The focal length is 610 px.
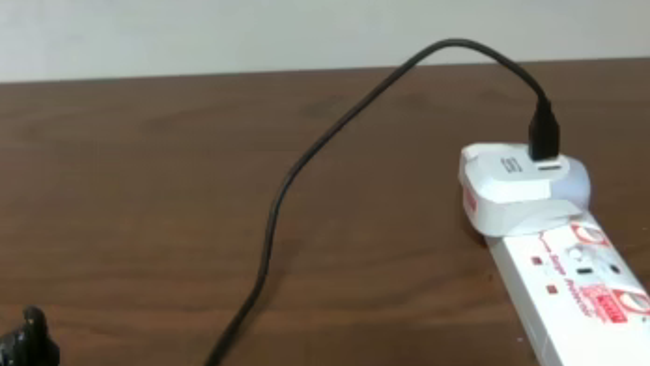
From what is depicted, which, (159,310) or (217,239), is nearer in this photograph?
(159,310)

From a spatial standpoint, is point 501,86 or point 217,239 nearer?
point 217,239

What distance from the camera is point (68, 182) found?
1.504 ft

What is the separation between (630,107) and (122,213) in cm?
43.1

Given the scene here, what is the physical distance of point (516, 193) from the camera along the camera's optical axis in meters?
0.33

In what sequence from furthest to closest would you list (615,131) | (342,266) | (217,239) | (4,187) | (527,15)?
(527,15) → (615,131) → (4,187) → (217,239) → (342,266)

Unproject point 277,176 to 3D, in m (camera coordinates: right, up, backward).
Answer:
(-0.034, 0.005, -0.452)

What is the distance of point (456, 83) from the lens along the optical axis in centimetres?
57.5

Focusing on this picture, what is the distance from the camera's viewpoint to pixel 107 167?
474 mm

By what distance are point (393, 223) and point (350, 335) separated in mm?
98

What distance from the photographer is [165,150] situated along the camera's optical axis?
19.38 inches

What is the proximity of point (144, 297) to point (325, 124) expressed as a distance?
0.742 ft

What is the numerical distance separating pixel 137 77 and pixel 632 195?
0.47m

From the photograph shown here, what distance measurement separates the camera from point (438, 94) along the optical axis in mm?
556

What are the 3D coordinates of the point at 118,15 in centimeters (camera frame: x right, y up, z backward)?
(-19.6, 16.0, -58.1)

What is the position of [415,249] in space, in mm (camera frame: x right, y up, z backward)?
(57, -41, -374)

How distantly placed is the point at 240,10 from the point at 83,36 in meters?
0.15

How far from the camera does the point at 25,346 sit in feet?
0.30

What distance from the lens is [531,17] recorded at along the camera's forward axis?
1.953 ft

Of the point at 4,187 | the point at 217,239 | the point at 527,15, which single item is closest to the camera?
the point at 217,239

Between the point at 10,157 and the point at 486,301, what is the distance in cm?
38.4

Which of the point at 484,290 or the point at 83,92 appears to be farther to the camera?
the point at 83,92

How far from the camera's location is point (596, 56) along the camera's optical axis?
2.035ft
